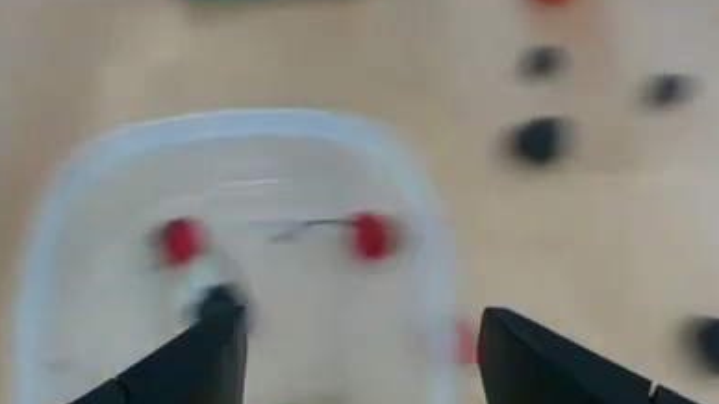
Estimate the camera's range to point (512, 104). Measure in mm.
312
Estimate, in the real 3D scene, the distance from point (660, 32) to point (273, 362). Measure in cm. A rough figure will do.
26
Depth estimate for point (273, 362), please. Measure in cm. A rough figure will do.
25
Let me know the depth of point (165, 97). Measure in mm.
310
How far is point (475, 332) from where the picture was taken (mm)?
264
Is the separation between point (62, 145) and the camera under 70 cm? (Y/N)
Y
